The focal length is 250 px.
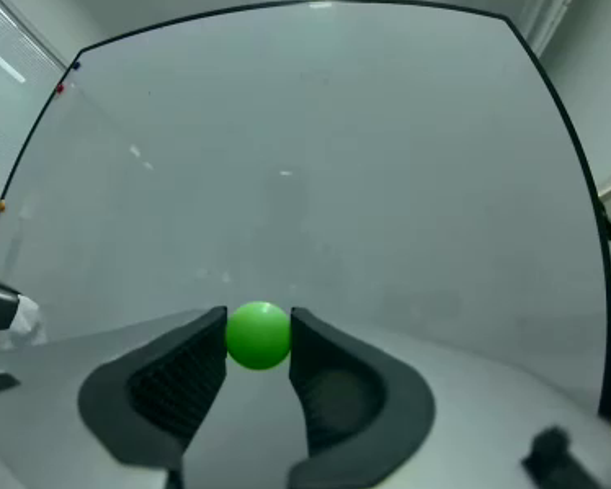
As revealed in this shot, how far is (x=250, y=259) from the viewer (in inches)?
11.09

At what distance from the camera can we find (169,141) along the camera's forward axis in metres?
0.316

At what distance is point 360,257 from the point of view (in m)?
0.278

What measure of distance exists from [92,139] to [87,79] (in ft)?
0.843

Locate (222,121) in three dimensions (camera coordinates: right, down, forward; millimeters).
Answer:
(-119, -179, 318)

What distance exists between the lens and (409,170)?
0.968ft

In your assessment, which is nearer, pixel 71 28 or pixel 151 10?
pixel 71 28

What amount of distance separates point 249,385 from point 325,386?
0.676ft

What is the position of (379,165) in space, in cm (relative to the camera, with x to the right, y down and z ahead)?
(9.5, -9.4, 29.7)

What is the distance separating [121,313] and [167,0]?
311.2cm

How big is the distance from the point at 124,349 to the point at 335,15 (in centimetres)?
66.9

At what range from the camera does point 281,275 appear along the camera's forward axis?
0.278 m

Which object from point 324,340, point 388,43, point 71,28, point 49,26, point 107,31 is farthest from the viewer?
point 107,31

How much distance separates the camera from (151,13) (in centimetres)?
162.9

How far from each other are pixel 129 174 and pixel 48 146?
0.320 metres

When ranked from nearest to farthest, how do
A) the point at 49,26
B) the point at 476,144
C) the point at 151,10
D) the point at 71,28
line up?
the point at 476,144 → the point at 49,26 → the point at 71,28 → the point at 151,10

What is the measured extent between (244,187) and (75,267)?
0.979 feet

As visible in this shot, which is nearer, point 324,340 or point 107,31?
point 324,340

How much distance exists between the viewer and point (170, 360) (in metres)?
0.069

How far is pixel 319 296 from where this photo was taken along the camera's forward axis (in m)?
0.272

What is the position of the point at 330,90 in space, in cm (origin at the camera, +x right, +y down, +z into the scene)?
(4.5, -22.3, 32.2)

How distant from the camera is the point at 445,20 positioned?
1.158ft

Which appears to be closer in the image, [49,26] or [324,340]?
[324,340]
